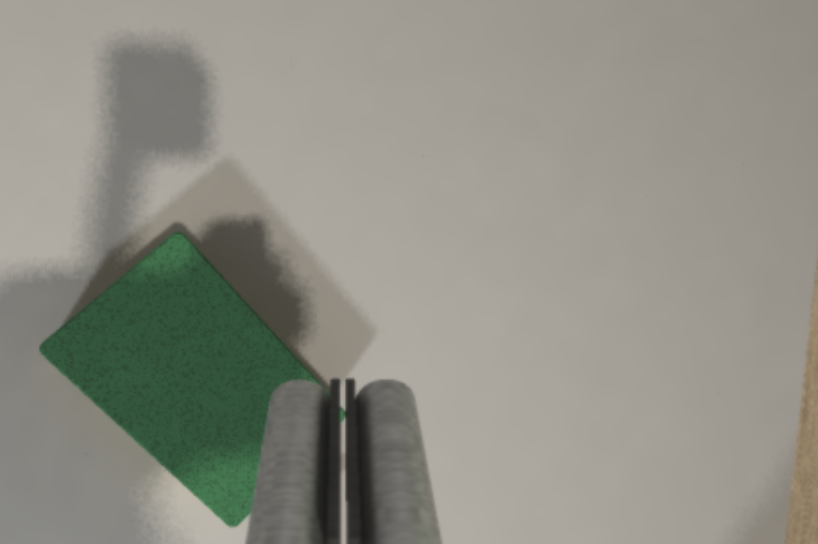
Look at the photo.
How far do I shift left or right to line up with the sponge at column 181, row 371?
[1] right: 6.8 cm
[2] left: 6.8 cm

2

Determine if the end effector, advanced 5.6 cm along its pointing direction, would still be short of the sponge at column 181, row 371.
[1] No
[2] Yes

2

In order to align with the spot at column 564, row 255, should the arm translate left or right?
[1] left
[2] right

2

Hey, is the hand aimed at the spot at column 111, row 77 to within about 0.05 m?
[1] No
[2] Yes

1

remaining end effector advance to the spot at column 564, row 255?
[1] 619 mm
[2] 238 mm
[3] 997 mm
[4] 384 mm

2

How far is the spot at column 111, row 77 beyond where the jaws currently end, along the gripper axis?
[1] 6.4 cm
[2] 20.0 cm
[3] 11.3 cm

2

